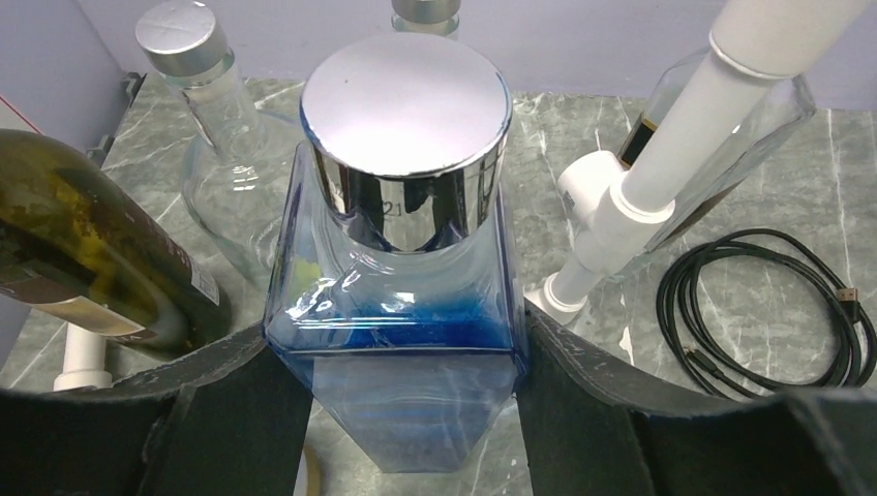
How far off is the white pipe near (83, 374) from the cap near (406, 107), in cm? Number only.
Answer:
36.9
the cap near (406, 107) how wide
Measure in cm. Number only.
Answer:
3.5
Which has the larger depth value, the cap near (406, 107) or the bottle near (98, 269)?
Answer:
bottle
